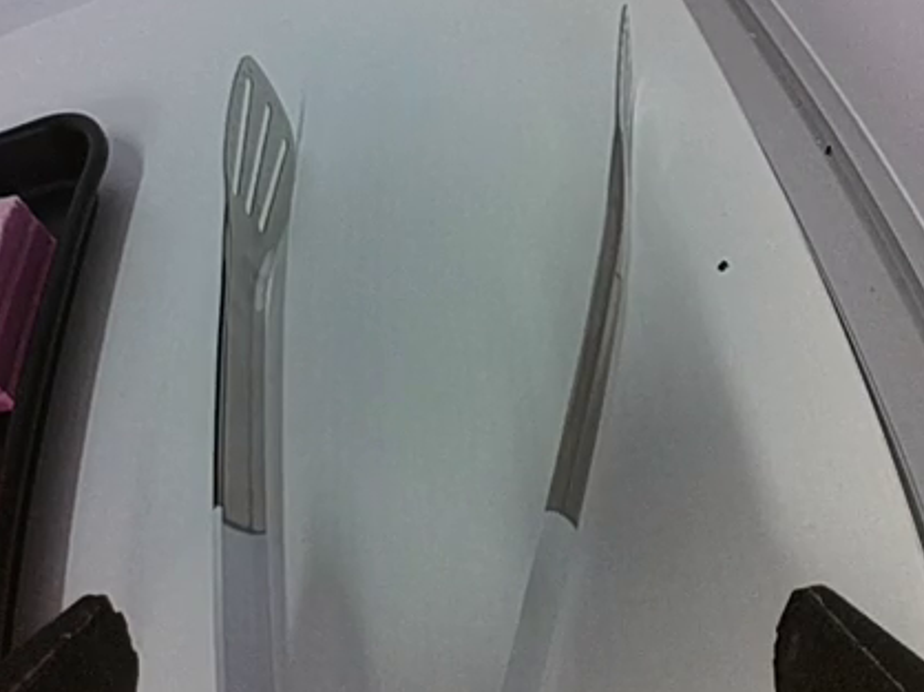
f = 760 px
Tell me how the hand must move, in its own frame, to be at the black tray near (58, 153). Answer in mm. left: 154 millimetres; up: 7 millimetres; forward: 199 millimetres
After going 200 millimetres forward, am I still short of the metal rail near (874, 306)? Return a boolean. false
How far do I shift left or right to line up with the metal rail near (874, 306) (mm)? right: 119 millimetres
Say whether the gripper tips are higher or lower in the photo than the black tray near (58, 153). lower
